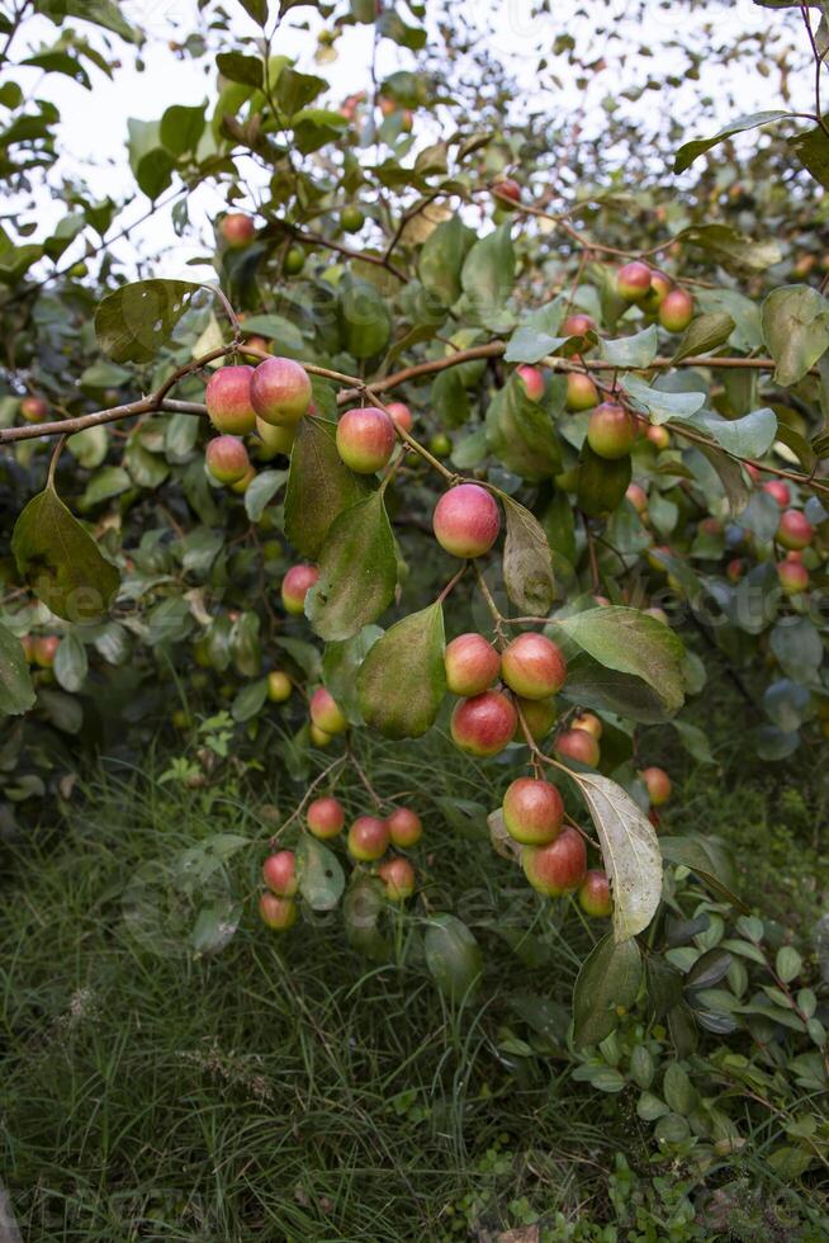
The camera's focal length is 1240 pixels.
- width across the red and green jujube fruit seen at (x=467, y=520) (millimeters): 26
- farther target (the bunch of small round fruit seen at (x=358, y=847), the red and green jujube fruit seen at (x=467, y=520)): bunch of small round fruit
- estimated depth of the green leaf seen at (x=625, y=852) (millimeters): 468
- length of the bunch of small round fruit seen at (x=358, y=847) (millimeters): 103
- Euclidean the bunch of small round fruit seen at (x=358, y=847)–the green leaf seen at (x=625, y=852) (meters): 0.26
